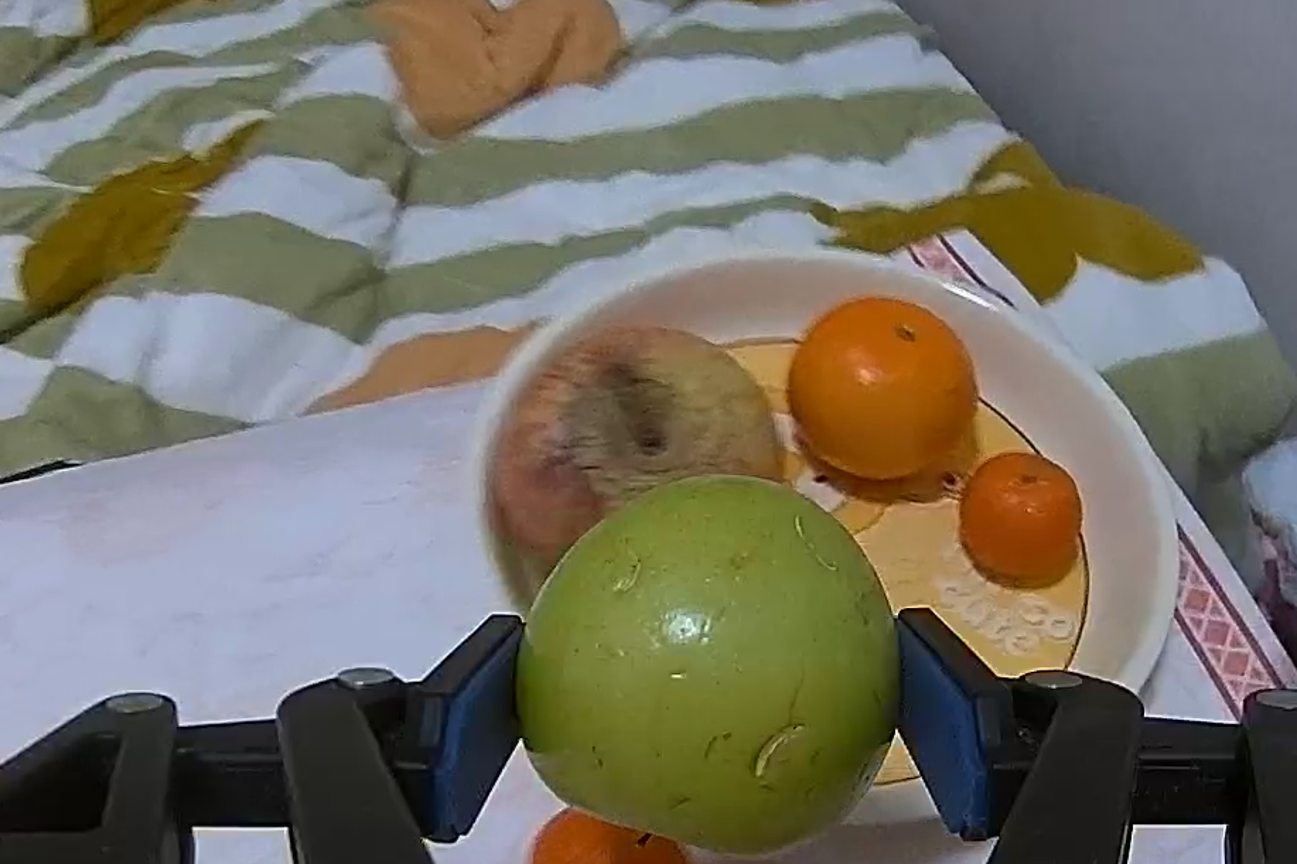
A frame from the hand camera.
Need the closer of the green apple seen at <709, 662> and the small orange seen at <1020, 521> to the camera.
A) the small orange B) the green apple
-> B
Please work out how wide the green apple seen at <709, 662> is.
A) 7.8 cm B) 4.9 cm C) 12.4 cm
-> B
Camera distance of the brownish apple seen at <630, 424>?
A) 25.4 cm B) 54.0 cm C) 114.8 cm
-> A
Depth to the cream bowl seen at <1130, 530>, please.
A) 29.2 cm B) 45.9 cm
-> A
